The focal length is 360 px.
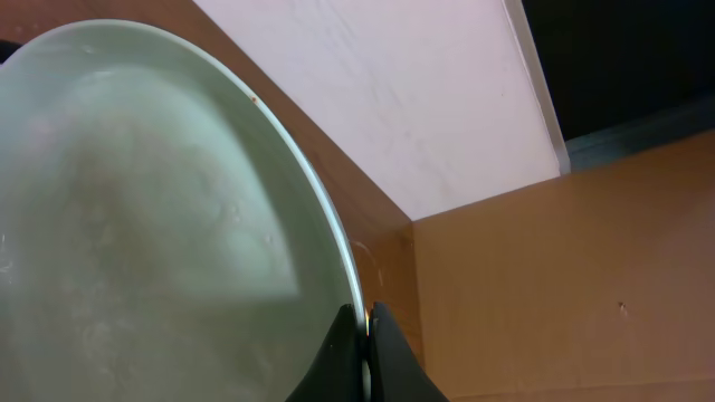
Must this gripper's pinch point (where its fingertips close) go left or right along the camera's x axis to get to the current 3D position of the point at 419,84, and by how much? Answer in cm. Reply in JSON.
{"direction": "right", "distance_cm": 11.1}

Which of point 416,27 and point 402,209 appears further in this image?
point 402,209

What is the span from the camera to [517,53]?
1.878ft

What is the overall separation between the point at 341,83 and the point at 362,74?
0.130 ft

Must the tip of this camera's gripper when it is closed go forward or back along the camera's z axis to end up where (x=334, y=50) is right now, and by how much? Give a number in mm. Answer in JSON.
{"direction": "forward", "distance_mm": 469}

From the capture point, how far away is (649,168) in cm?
68.3

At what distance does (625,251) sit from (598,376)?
0.725 ft

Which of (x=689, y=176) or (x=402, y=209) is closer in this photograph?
(x=689, y=176)

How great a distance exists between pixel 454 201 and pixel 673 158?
1.378 ft

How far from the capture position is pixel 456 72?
1.958 feet

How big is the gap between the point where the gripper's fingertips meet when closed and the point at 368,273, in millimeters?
578

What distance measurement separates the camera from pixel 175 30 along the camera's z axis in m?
0.455

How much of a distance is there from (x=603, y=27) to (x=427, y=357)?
667 millimetres

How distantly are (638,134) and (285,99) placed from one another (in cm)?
70.3

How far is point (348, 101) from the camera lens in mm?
644

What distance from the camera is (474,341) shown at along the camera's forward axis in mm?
701

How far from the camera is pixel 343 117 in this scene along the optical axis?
67.5 cm

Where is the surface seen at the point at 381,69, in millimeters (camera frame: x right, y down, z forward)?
(44, -212, 591)

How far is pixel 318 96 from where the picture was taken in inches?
25.00

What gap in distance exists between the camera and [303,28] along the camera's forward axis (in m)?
0.535

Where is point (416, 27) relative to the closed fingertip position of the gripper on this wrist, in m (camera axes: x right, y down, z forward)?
(0.092, -0.290, 0.440)

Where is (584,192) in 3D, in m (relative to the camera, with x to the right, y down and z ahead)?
(0.466, -0.014, 0.727)

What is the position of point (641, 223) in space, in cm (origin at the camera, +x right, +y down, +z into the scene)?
(51.4, 4.4, 64.2)

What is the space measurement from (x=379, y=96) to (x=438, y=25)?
0.151 m

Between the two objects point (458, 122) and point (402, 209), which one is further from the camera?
point (402, 209)
